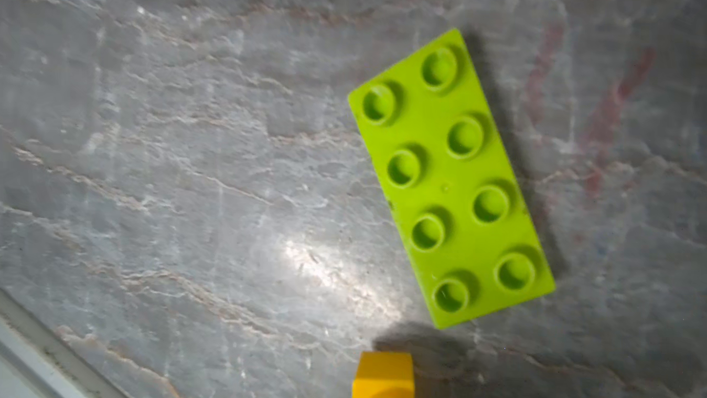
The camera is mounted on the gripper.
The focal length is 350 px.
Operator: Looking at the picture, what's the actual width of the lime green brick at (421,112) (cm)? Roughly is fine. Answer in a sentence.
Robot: In reality, the lime green brick at (421,112) is 3 cm wide.
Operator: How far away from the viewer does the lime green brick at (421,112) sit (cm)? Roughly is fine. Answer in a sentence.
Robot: The lime green brick at (421,112) lies at roughly 8 cm from the camera.
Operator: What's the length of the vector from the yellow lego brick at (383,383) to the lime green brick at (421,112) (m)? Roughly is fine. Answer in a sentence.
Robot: The yellow lego brick at (383,383) and the lime green brick at (421,112) are 0.06 m apart.
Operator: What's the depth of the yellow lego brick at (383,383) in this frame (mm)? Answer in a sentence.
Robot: The yellow lego brick at (383,383) has a depth from the camera of 85 mm.
